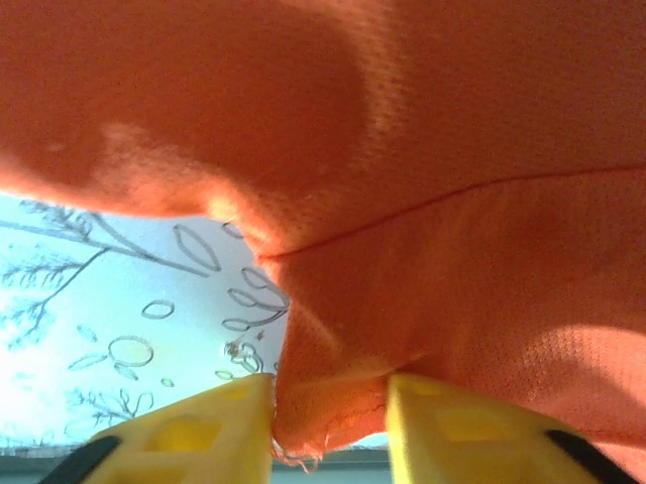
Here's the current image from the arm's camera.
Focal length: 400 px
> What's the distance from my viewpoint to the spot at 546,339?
3 in
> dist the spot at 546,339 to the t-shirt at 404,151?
2 in
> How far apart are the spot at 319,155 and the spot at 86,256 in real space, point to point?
2 in
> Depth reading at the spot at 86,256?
3 in
